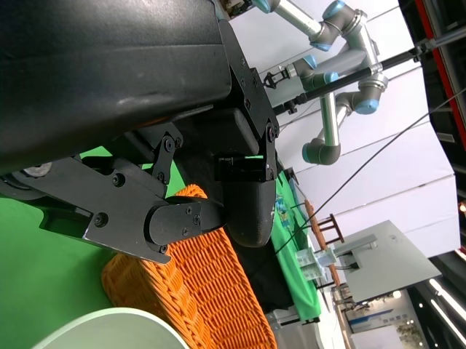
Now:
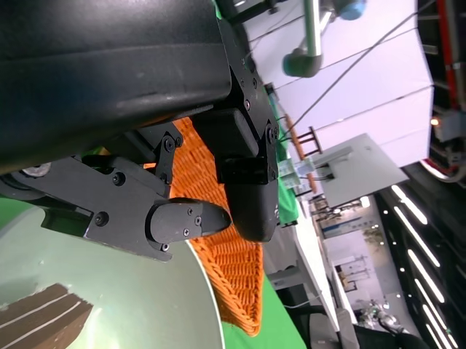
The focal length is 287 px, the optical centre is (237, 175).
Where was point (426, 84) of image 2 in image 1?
[448, 173]
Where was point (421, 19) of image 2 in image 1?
[434, 112]
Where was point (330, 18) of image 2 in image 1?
[346, 112]
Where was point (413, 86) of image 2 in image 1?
[435, 173]
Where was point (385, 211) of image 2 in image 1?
[420, 305]
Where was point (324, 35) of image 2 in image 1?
[341, 127]
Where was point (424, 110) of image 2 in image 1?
[450, 197]
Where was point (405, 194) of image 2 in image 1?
[441, 286]
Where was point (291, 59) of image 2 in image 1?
[310, 147]
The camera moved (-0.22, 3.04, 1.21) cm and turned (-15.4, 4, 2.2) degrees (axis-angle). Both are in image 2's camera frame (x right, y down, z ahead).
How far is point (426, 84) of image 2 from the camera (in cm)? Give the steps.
Same point in image 1: (448, 173)
Lens distortion: small
Corrected for the turn = (448, 173) rotated by (15.4, -4, -2.2) degrees = (425, 88)
Disparity in y = 88 - 84 = 4 px, too small to triangulate
Estimated depth ≈ 190.0 cm
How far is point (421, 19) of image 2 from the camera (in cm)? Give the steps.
Same point in image 1: (434, 112)
Lens distortion: small
Corrected for the turn = (434, 112) rotated by (15.4, -4, -2.2) degrees = (420, 21)
Disparity in y = 21 - 19 = 2 px, too small to triangulate
Estimated depth ≈ 391.9 cm
